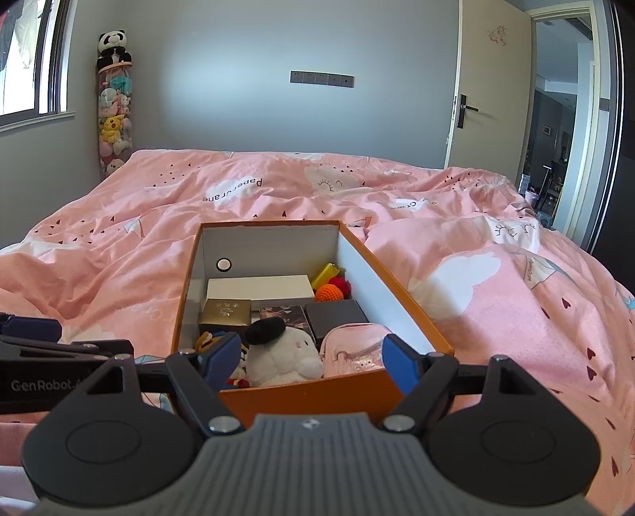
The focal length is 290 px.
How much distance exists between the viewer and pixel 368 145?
6.487 ft

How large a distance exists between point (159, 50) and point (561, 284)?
8.009 ft

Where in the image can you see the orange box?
[310, 391]

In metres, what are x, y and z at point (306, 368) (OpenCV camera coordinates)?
(-0.006, 0.087, 0.246)

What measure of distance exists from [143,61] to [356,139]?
5.622 ft

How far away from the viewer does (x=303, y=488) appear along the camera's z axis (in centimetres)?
3.9

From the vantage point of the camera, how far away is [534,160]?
135.99 inches

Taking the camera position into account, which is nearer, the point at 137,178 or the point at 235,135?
the point at 137,178

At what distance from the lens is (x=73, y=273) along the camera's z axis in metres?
0.352

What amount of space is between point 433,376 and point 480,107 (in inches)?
92.70

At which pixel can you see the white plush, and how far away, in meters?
(286,353), 0.251 meters

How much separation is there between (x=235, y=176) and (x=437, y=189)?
74.9 centimetres

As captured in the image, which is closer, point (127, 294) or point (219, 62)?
point (127, 294)

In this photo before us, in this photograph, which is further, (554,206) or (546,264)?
(554,206)

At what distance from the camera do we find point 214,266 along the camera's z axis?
0.438 meters

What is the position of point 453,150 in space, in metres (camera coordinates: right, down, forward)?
(1.020, -0.849, 1.879)

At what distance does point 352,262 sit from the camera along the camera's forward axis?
41.6cm

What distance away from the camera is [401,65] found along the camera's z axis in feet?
5.485

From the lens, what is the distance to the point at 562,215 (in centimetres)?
242.1
